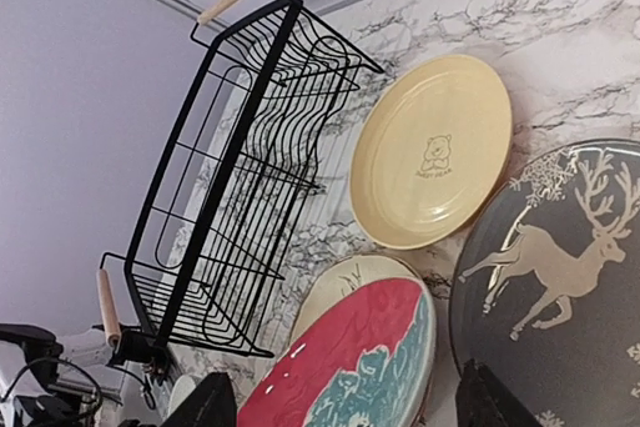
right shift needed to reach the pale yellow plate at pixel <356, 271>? Yes
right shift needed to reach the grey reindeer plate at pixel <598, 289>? Yes
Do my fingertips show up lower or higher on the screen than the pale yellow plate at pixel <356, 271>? Lower
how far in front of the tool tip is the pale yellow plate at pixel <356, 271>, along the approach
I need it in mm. 272 mm
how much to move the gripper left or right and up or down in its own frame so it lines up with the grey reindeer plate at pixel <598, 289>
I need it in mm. Right by 171 mm / down by 88 mm
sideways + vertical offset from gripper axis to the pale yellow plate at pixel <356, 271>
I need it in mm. Right by 17 mm / down by 186 mm
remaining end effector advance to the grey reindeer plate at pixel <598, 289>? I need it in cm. 12.1 cm
